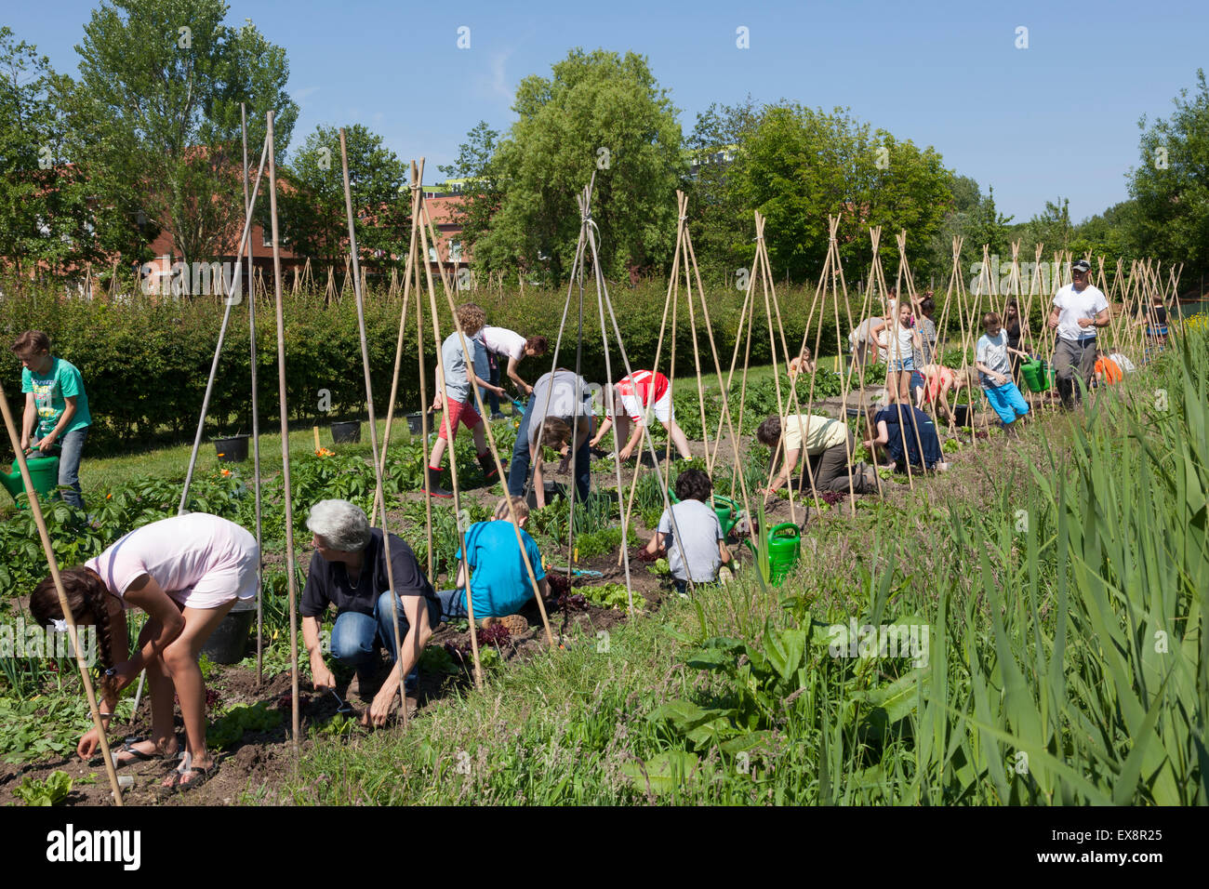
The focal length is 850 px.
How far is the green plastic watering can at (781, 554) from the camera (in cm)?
436.7
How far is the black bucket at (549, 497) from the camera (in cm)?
653.9
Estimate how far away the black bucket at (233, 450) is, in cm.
813.3
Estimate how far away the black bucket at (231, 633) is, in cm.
372.3
